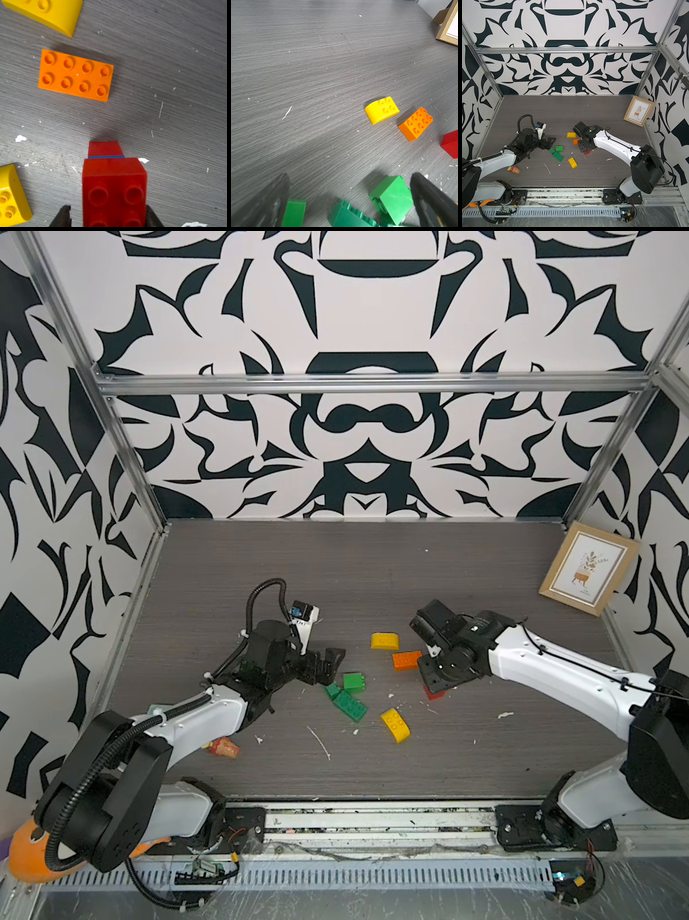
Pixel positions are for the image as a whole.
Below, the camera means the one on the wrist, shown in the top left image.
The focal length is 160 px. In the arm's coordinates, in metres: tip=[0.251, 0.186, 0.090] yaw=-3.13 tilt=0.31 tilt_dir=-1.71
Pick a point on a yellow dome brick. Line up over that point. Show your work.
Yellow dome brick: pixel (2, 197)
Spot straight below the gripper: (109, 212)
Error right in the picture ≈ -0.101 m
Error up in the picture ≈ -0.024 m (measured in the arm's xy plane; from this camera angle, the point appears above the landing spot)
Picture right, in the arm's axes = (cos(yaw), sin(yaw)) = (cos(-3.13), sin(-3.13)) = (-1.000, -0.012)
Picture up, in the arm's axes = (-sin(yaw), cos(yaw)) = (0.012, -1.000)
Move = error right * picture right + error up * picture up = -0.101 * (-1.000, -0.012) + (-0.024) * (0.012, -1.000) = (0.101, 0.025) m
Target = tip + move = (0.251, 0.186) + (0.101, 0.025) = (0.352, 0.211) m
Length of the move = sqrt(0.101^2 + 0.025^2) = 0.104 m
Lined up already (within 0.02 m)? 0.104 >= 0.02, so no
